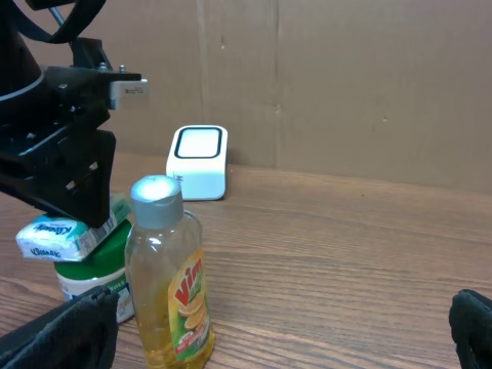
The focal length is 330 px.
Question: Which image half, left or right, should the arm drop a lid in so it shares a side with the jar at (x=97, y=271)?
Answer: left

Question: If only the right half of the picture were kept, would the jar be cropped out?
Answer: yes

